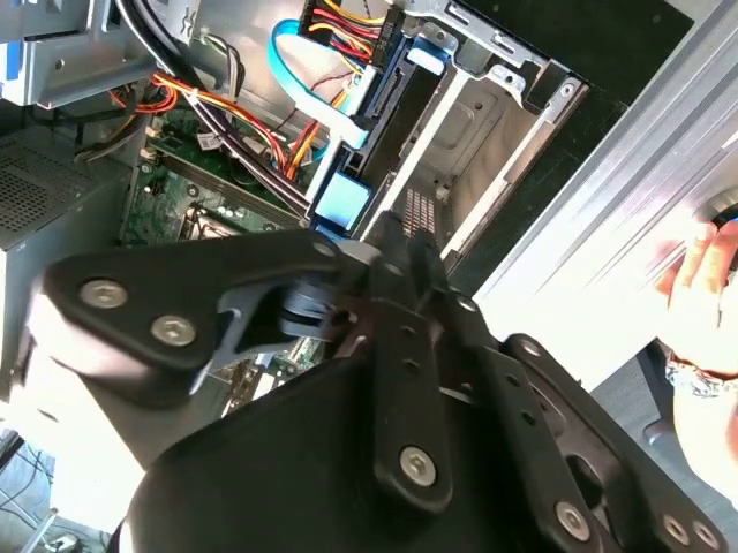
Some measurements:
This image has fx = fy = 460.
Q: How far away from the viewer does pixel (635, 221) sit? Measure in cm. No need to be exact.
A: Around 40 cm.
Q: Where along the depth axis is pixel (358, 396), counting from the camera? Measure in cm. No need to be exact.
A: I'd estimate 8 cm.
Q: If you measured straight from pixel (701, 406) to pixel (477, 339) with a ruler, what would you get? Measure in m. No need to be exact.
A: It's about 0.53 m.
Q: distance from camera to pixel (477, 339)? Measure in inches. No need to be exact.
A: 4 in from the camera.
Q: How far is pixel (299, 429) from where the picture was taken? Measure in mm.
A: Maybe 71 mm.
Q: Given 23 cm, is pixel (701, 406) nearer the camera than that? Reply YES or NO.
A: NO
